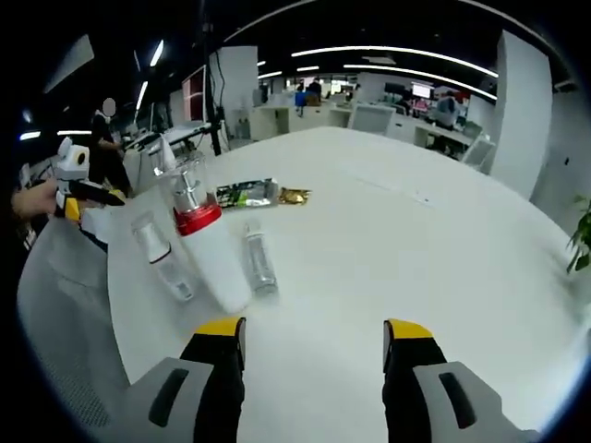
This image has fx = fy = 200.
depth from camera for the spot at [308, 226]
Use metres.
~0.315 meters.

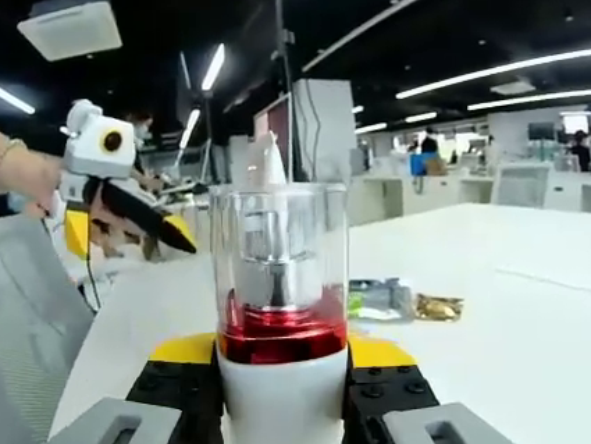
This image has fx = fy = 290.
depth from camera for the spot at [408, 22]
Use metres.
~2.939 meters.

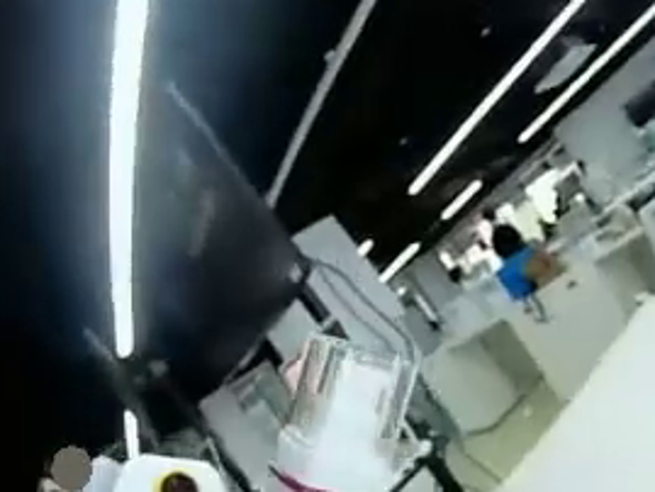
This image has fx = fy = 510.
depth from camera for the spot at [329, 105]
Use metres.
~3.976 meters.

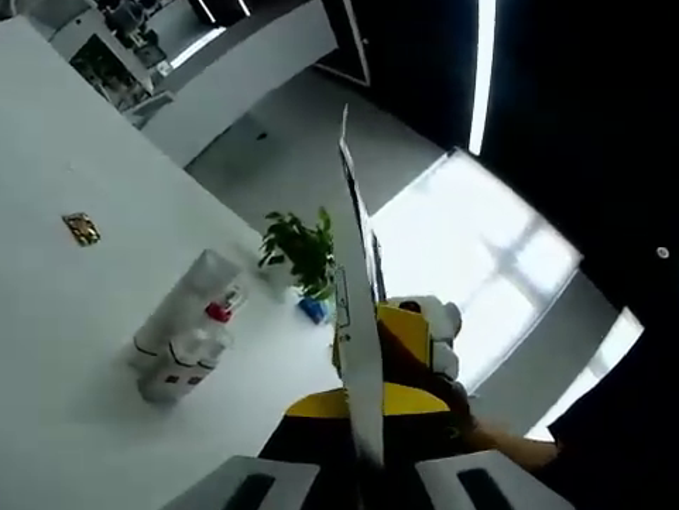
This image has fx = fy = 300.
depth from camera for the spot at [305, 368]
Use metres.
~0.791 meters.

